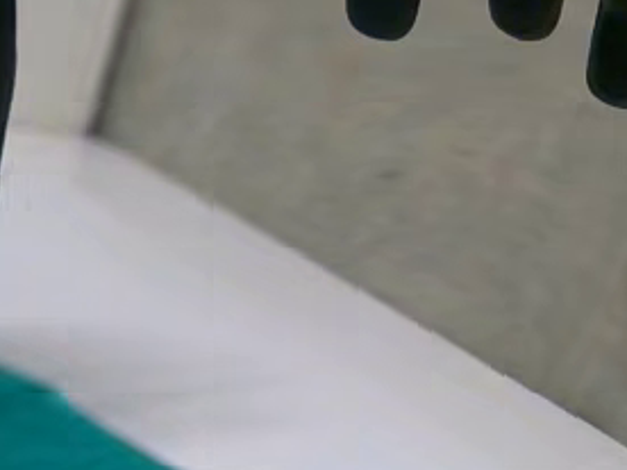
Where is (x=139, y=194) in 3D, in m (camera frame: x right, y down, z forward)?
(-0.156, -0.035, 0.827)

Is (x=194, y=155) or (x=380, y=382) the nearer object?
(x=380, y=382)

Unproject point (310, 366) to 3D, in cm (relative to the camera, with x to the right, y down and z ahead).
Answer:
(-0.2, 8.5, 57.0)

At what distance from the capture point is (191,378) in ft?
1.651

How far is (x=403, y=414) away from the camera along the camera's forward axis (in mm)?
544

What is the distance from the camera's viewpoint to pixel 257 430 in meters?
0.465

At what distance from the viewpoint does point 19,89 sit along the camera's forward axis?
894 millimetres

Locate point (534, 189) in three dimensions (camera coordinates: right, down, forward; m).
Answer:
(0.170, -0.034, 0.690)

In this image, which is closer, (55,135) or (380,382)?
(380,382)

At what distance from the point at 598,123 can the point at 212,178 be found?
38.1 cm

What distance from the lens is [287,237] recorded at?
2.718ft

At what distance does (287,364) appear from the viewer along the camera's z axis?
563 millimetres

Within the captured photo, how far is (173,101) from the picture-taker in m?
0.922

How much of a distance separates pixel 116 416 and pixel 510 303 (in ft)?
1.193

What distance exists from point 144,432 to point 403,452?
14.7 centimetres

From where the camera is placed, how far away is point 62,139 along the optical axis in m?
0.927

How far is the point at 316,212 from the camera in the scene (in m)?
0.811

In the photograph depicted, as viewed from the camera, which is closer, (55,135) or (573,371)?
(573,371)

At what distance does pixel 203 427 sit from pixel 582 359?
332mm

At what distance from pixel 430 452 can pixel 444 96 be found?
0.338m

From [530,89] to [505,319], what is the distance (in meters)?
0.177
